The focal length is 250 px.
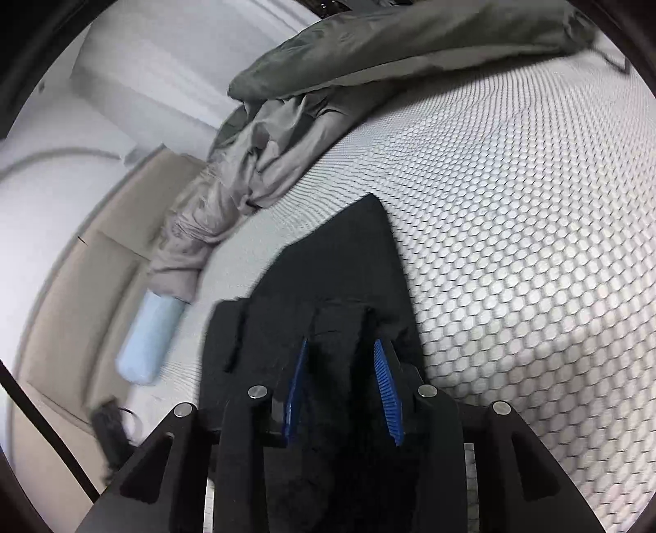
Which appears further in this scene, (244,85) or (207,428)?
(244,85)

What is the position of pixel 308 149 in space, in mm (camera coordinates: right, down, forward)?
(-62, -294, 535)

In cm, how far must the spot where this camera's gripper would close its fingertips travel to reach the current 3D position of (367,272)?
8.6

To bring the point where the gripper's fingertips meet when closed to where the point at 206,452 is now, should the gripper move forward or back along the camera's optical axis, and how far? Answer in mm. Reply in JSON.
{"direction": "back", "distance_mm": 72}

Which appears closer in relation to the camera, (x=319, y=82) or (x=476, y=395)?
(x=476, y=395)

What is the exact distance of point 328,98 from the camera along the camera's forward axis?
48.4 centimetres

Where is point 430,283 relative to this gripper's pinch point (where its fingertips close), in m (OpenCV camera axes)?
(0.067, -0.030, 0.042)

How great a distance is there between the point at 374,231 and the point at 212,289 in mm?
548

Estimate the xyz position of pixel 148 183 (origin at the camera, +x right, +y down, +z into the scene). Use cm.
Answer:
(-136.0, -66.0, 135.9)

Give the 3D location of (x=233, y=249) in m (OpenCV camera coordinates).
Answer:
(-0.296, -0.071, 0.682)

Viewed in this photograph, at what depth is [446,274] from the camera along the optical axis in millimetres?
165

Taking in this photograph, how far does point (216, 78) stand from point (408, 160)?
1.953 meters

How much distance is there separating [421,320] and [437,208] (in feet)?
0.347

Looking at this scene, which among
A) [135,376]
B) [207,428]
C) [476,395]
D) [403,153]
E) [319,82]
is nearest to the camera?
[207,428]

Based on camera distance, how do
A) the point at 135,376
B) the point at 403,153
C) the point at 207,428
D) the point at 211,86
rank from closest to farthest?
1. the point at 207,428
2. the point at 403,153
3. the point at 135,376
4. the point at 211,86

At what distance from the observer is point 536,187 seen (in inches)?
5.34

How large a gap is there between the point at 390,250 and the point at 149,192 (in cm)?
185.1

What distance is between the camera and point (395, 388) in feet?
0.255

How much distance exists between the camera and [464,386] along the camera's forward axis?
4.53 inches

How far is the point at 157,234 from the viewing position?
4.165 ft

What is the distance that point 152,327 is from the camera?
689 mm

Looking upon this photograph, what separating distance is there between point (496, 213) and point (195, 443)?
216 millimetres

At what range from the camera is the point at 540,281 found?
0.360 feet

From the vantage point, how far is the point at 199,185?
0.889 metres

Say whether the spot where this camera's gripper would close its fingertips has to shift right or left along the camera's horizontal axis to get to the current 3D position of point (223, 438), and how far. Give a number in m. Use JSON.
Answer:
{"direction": "left", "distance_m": 0.031}

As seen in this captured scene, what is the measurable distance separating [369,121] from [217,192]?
0.481 metres
